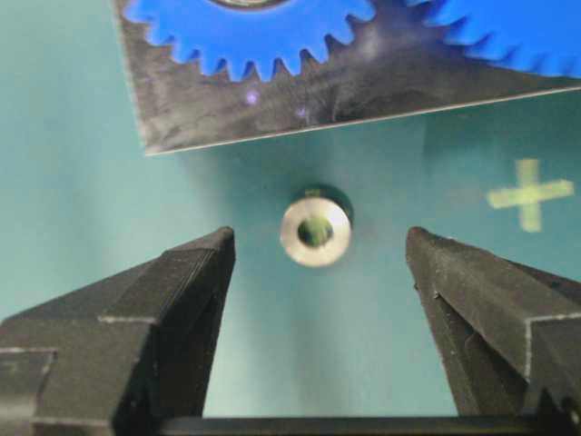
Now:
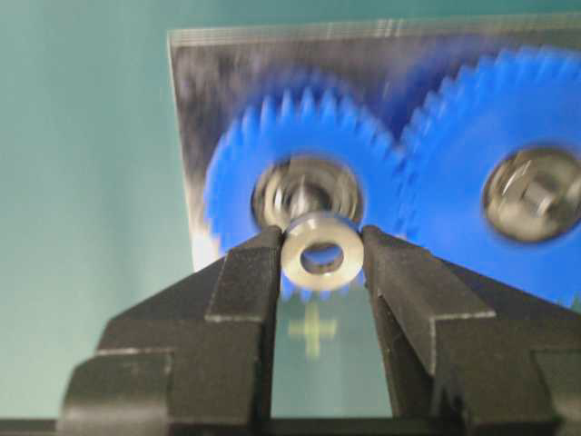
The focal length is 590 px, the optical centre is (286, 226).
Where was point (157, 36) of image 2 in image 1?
out of view
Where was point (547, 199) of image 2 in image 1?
out of view
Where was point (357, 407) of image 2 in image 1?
[396, 335]
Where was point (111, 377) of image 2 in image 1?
on the gripper
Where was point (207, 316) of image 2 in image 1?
on the gripper
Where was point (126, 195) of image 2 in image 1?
[49, 50]
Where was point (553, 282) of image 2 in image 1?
out of view
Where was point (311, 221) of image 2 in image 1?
moved
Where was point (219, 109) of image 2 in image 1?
out of view
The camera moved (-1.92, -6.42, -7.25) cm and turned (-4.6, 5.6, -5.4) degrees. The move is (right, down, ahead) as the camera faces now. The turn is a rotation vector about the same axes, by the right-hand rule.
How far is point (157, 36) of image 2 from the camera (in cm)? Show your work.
Match in image 1: out of view, so can't triangulate
Estimated depth: about 21.9 cm
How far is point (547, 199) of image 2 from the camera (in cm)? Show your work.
Match in image 1: out of view, so can't triangulate
Estimated depth: about 16.4 cm
